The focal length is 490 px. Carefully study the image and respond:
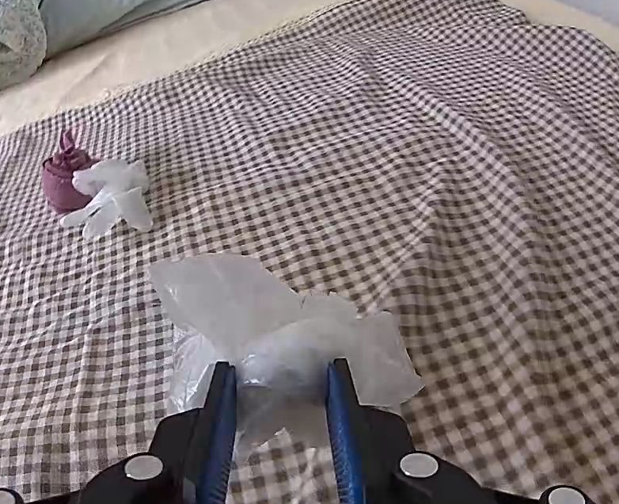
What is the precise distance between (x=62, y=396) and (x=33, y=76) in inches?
39.48

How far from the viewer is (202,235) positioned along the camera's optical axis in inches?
15.87

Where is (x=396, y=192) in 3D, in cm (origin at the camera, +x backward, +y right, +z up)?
(-40.7, 7.3, 5.0)

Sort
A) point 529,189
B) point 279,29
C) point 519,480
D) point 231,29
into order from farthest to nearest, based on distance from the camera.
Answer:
point 231,29 > point 279,29 > point 529,189 > point 519,480

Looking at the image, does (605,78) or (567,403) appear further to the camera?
(605,78)

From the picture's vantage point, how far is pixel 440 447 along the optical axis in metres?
0.235

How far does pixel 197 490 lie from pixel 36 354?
31.8cm

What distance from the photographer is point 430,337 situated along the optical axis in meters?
0.288

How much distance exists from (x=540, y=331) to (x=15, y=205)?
56.2 centimetres

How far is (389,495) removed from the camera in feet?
0.231

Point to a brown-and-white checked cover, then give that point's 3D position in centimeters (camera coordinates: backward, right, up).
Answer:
[445, 169], at (-41.3, 11.9, 7.2)

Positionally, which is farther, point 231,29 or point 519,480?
point 231,29

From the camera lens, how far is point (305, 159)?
0.461 metres

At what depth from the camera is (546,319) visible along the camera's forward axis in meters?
0.280

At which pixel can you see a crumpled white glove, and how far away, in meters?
(114, 199), 0.425 meters

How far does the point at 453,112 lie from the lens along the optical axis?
46.9cm

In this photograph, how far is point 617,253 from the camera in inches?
12.17

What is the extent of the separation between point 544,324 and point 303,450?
163 mm

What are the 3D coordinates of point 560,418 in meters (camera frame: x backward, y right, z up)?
(-0.233, 0.140, -0.091)
